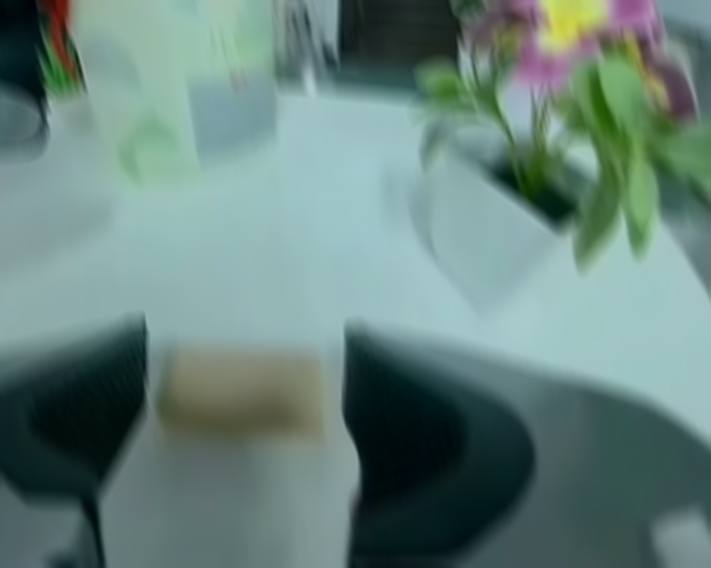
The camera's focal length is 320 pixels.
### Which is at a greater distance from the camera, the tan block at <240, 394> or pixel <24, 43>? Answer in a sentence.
Looking at the tan block at <240, 394> and pixel <24, 43>, the one further back is pixel <24, 43>.

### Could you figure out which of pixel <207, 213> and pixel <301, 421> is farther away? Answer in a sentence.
Between pixel <207, 213> and pixel <301, 421>, the object deeper in the scene is pixel <207, 213>.

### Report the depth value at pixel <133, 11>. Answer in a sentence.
The scene depth at pixel <133, 11> is 108 mm.

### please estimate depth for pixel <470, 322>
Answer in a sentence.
Looking through the camera, pixel <470, 322> is about 168 mm away.

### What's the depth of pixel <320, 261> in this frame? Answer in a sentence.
Measured from the camera, pixel <320, 261> is 180 mm away.

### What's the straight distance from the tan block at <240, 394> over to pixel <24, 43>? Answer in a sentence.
Measured point to point, the tan block at <240, 394> and pixel <24, 43> are 1489 mm apart.

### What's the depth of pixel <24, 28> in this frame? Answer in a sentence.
The scene depth at pixel <24, 28> is 479 mm.

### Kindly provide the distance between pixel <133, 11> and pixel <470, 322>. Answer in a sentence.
The segment joining pixel <133, 11> and pixel <470, 322> has a length of 256 mm.

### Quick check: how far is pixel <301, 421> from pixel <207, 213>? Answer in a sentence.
The actual distance between pixel <301, 421> and pixel <207, 213> is close to 144 mm.

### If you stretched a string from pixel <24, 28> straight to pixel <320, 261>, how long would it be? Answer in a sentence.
In the real scene, pixel <24, 28> and pixel <320, 261> are separated by 1473 mm, point to point.

